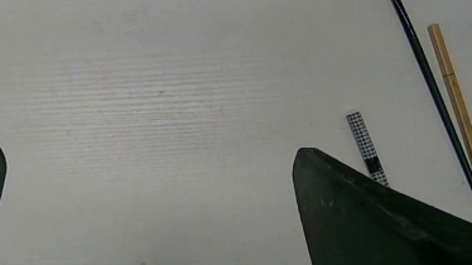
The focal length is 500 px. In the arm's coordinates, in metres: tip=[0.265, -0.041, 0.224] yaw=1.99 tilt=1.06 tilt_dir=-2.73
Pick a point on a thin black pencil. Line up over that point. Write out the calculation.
Thin black pencil: at (422, 61)
Where the gripper would land: (152, 176)
Offset right in the image ≈ 0.202 m
Offset up in the image ≈ 0.086 m
Image right, in the arm's axes = (cos(yaw), sin(yaw)) = (cos(1.99), sin(1.99)) = (-0.407, 0.913)
Image up, in the arm's axes = (-sin(yaw), cos(yaw)) = (-0.913, -0.407)
Move = offset right * image right + offset up * image up = 0.202 * (-0.407, 0.913) + 0.086 * (-0.913, -0.407) = (-0.161, 0.149) m
Target = tip + move = (0.265, -0.041) + (-0.161, 0.149) = (0.104, 0.108) m
Distance to move = sqrt((-0.161)^2 + 0.149^2) = 0.219 m
Lined up already (within 0.02 m)? 0.219 >= 0.02, so no
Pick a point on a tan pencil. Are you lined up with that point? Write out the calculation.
Tan pencil: at (456, 97)
Where the gripper would land: (152, 176)
Offset right in the image ≈ 0.225 m
Offset up in the image ≈ 0.058 m
Image right, in the arm's axes = (cos(yaw), sin(yaw)) = (cos(1.99), sin(1.99)) = (-0.407, 0.913)
Image up, in the arm's axes = (-sin(yaw), cos(yaw)) = (-0.913, -0.407)
Move = offset right * image right + offset up * image up = 0.225 * (-0.407, 0.913) + 0.058 * (-0.913, -0.407) = (-0.145, 0.182) m
Target = tip + move = (0.265, -0.041) + (-0.145, 0.182) = (0.120, 0.141) m
Distance to move = sqrt((-0.145)^2 + 0.182^2) = 0.233 m
Lined up (within 0.02 m)? 0.233 >= 0.02, so no
